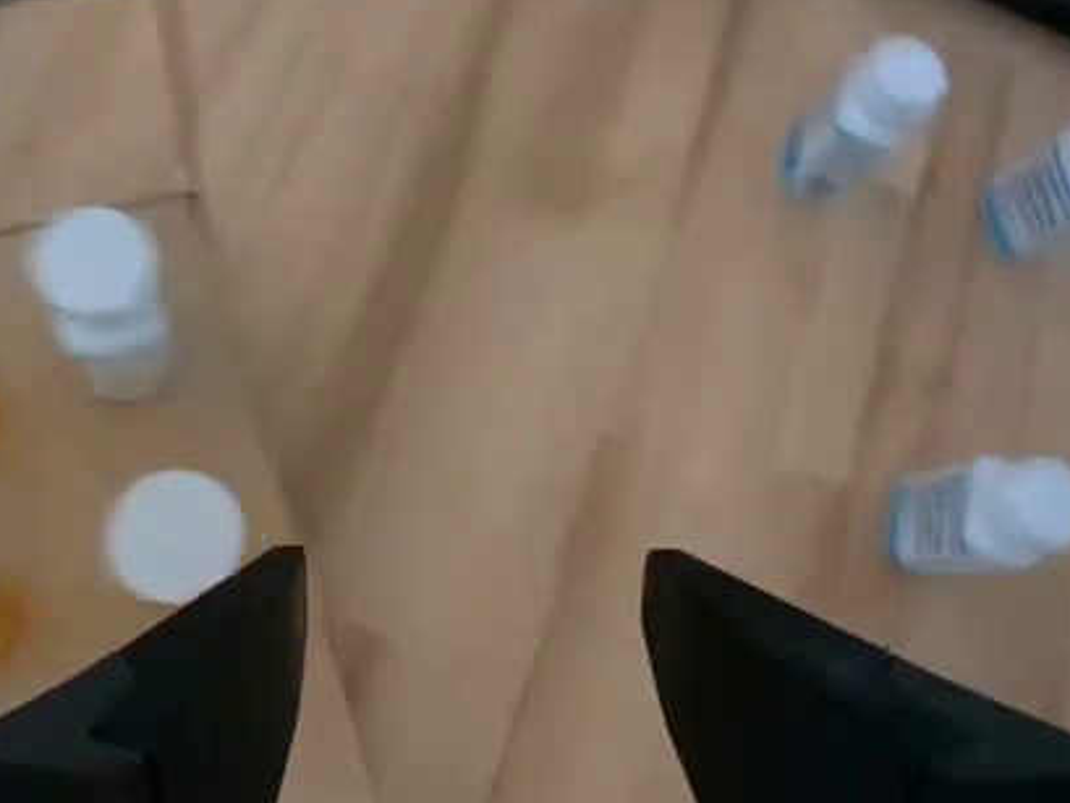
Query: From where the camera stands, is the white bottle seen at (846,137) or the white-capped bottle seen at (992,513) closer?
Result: white-capped bottle
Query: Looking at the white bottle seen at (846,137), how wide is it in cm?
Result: 4.4
